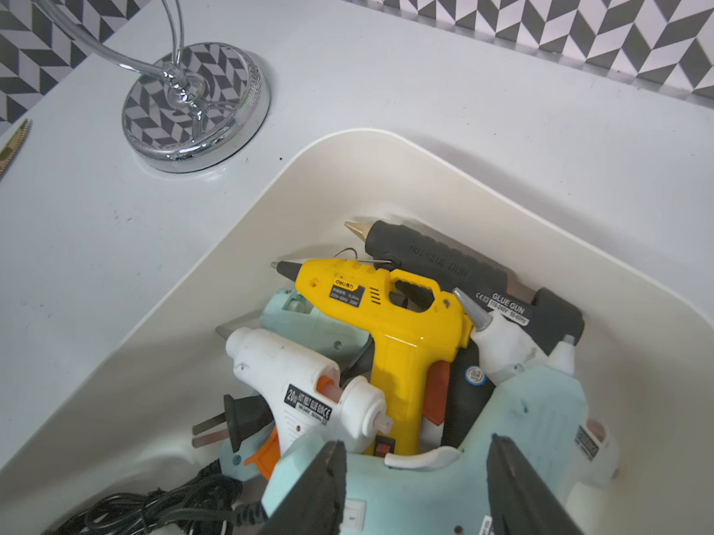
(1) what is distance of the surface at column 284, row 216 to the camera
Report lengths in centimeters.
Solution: 22.5 cm
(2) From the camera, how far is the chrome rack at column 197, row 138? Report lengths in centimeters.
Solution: 31.0 cm
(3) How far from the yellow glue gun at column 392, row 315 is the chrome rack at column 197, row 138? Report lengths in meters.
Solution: 0.267 m
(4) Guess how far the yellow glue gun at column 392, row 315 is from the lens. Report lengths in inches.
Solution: 6.7 in
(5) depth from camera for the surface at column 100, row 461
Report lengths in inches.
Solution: 8.1 in
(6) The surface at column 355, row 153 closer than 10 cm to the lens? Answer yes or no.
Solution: no
